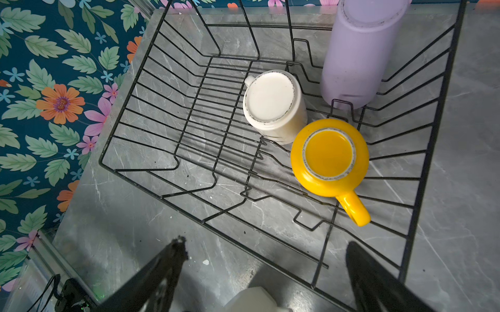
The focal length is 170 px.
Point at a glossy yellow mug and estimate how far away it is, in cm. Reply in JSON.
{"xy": [330, 158], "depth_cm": 17.7}
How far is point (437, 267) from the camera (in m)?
0.225
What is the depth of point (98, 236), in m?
0.436
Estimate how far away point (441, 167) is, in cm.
24.5
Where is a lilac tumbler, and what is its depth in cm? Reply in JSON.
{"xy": [367, 24], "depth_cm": 16.3}
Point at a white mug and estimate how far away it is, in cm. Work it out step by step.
Location: (275, 112)
Edges: (244, 114), (303, 101)
Span in pixels = sqrt((303 - 244)^2 + (114 - 101)^2) = 60 px
Physical span: about 7.9 cm
Distance from the camera = focal length * physical span / span in pixels = 170 * 7.9 / 60 = 22.4 cm
